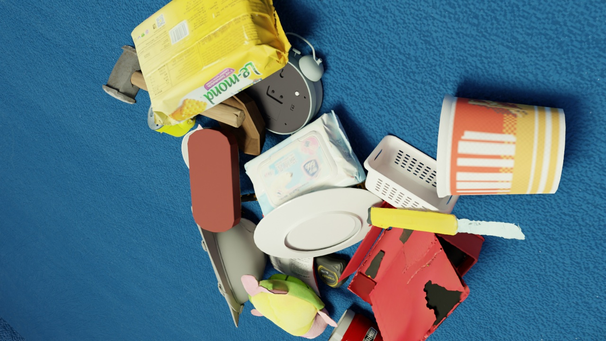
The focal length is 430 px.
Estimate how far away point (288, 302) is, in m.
0.76
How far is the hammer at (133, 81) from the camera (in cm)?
71.0
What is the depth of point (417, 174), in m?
0.58
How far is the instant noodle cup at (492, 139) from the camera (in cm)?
50.4
